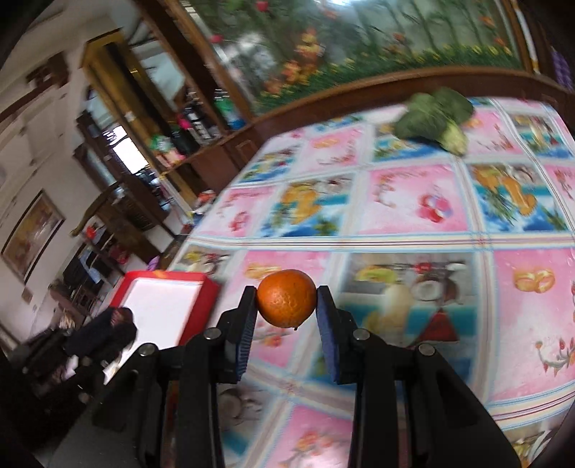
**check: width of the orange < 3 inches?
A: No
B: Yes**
B

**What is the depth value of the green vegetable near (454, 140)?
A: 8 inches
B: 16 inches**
A

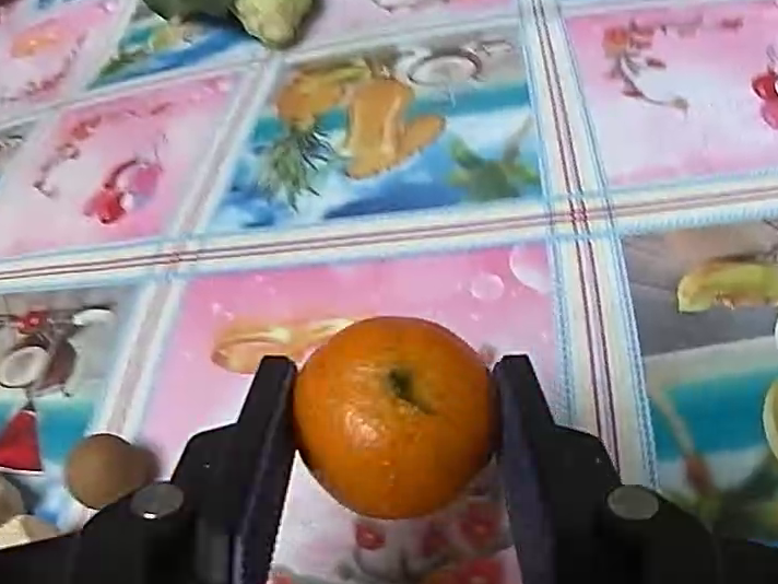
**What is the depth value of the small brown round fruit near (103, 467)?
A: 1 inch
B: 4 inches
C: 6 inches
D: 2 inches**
C

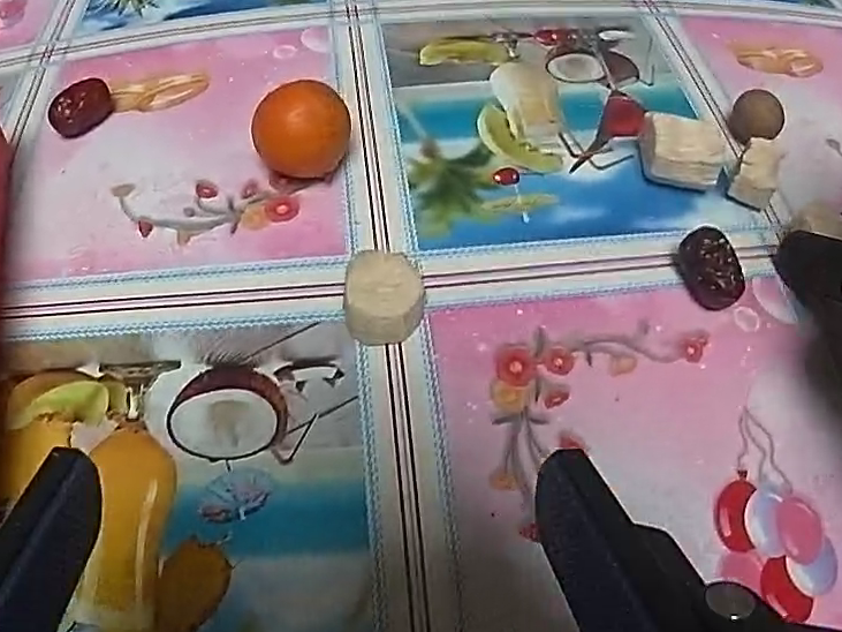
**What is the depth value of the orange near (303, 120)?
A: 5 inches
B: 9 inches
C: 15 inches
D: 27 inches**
B

